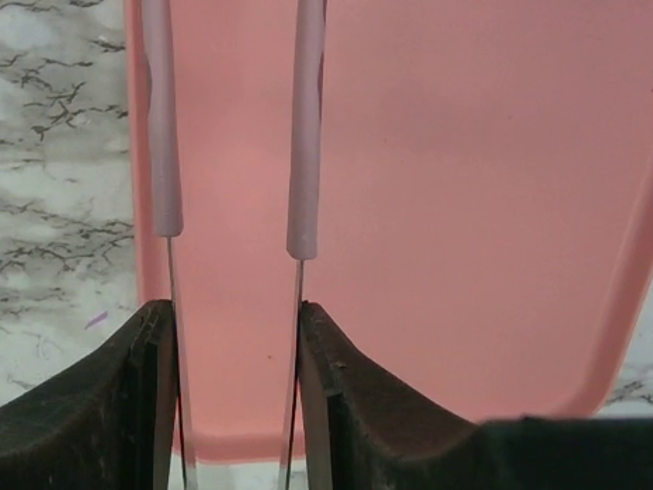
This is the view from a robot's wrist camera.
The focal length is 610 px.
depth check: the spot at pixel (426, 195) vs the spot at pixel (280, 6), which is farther The more distant is the spot at pixel (426, 195).
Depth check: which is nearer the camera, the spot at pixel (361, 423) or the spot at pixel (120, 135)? Looks like the spot at pixel (361, 423).
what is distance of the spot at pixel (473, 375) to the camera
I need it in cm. 30.1cm, roughly.
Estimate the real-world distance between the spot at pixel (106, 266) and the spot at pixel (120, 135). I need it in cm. Estimated: 5.5cm.
